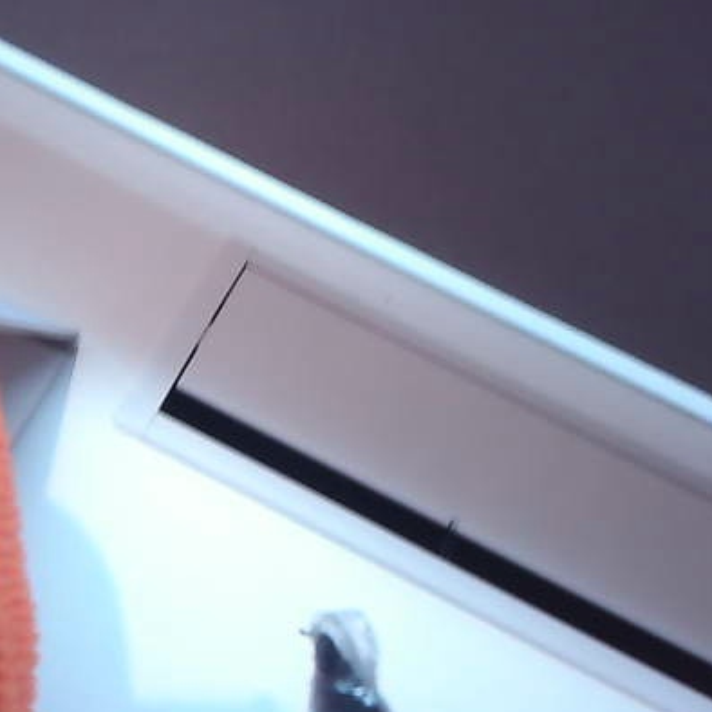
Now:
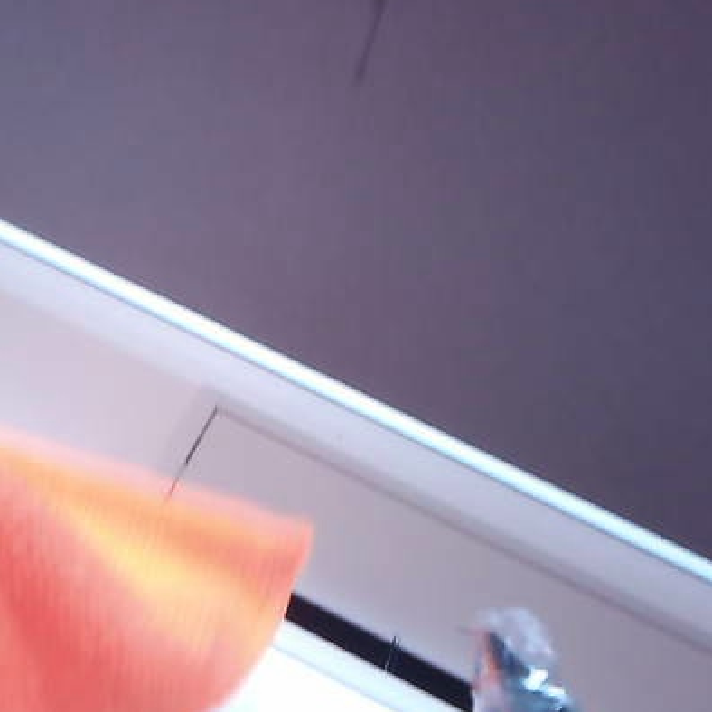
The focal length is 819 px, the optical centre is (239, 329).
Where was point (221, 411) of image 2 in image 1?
[251, 267]
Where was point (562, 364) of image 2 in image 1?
[665, 211]
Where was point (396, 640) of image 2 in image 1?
[453, 525]
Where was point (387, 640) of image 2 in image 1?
[443, 524]
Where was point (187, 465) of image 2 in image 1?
[213, 322]
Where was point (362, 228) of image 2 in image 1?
[434, 38]
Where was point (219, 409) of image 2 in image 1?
[249, 265]
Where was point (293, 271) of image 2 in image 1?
[344, 98]
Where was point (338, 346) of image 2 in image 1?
[392, 192]
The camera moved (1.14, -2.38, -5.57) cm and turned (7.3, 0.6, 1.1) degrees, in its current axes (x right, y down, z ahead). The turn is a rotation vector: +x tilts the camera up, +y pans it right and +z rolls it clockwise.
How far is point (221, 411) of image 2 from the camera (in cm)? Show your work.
In image 1: (251, 267)
Lens distortion: small
Corrected for the turn = (251, 267) rotated by (-7.3, -0.6, -1.1) degrees = (242, 371)
Parallax in y = 371 - 411 = -40 px
Pixels from centre = 371 - 329 = 42 px
Depth = (focal length × move down - pixels from centre × move ahead) / parallax = (819 × (-2.38) - 42 × (-5.57)) / (-40) = (-1949.22 - (-233.94)) / (-40) = -1715.28 / (-40) = 42.9 cm
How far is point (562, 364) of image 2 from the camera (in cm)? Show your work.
In image 1: (665, 211)
Lens distortion: small
Corrected for the turn = (665, 211) rotated by (-7.3, -0.6, -1.1) degrees = (648, 309)
Parallax in x = 648 - 562 = 86 px
Pixels from centre = 648 - 239 = 409 px
Depth = (focal length × move right - pixels from centre × move ahead) / parallax = (819 × 1.14 - 409 × (-5.57)) / 86 = (933.66 - (-2278.13)) / 86 = 3211.79 / 86 = 37.3 cm
